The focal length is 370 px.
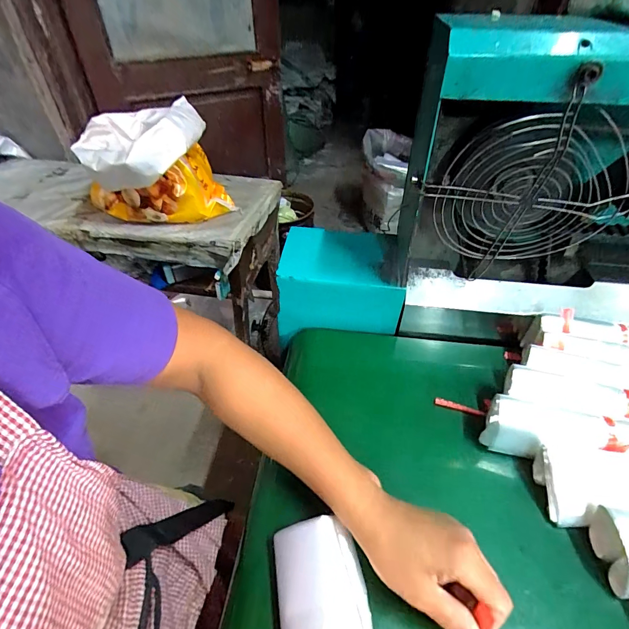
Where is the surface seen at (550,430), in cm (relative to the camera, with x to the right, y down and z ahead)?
(23.0, 11.3, 36.5)

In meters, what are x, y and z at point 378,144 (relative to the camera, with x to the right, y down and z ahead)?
(0.329, -0.872, 1.916)

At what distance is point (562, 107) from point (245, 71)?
1.440 meters

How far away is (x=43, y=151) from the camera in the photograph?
1282 millimetres

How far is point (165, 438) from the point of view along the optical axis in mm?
1396

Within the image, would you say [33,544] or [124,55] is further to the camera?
[124,55]

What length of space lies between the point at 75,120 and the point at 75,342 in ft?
4.493

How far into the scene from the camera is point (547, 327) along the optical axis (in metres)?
0.443

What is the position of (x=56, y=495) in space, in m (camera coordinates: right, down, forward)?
(-0.153, 0.107, 0.221)

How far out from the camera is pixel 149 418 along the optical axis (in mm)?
1376

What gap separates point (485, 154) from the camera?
1.092ft

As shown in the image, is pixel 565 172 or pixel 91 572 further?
pixel 565 172

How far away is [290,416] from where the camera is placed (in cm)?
32.3

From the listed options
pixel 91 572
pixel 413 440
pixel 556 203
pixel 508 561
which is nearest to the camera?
pixel 91 572

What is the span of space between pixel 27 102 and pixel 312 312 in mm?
1333

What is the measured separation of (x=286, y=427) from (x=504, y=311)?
325 millimetres

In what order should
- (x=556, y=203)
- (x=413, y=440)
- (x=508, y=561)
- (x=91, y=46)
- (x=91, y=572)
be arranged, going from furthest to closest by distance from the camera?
(x=91, y=46)
(x=413, y=440)
(x=556, y=203)
(x=508, y=561)
(x=91, y=572)

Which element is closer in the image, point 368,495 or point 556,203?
point 368,495

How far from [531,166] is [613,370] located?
23.6 centimetres

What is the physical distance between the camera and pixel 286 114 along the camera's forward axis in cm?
243.3

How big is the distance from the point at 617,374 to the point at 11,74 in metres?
1.689

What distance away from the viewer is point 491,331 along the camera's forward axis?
52.9 cm

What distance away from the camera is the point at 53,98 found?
120.6cm
